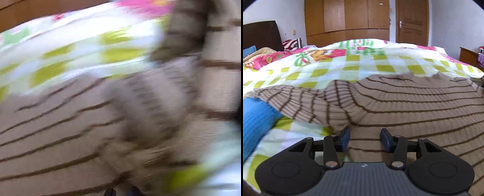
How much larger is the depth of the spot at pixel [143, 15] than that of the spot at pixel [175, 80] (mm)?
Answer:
About 327 mm.
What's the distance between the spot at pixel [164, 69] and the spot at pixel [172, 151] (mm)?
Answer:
It comes to 68 mm.
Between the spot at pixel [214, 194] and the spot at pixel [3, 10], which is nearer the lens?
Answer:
Pretty sure it's the spot at pixel [214, 194].
